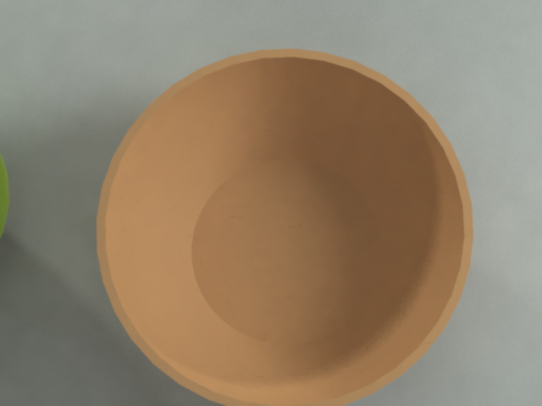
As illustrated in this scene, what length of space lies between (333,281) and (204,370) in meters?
0.058

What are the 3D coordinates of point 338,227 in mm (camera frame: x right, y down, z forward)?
(23, 9, 659)

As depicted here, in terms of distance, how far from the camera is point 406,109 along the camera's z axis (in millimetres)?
636

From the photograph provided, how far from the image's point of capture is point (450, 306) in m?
0.616

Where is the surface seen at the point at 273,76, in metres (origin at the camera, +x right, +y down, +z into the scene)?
(0.001, -0.043, 0.647)

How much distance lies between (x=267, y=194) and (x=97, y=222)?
0.221ft

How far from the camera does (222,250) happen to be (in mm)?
658

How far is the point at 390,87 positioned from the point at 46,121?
0.418ft

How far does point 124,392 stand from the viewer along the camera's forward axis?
65.0cm

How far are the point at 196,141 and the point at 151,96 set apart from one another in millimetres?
33

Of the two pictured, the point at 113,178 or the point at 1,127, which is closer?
the point at 113,178

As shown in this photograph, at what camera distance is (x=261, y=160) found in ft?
2.181

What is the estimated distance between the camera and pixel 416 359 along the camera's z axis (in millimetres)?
612

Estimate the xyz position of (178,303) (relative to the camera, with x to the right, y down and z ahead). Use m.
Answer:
(-0.032, 0.034, 0.647)

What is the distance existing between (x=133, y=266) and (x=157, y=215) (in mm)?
23

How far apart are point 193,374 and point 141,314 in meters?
0.027

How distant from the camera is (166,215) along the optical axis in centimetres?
65.4

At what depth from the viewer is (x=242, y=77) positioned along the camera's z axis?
2.118 feet

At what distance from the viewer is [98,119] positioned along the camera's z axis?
67.5cm
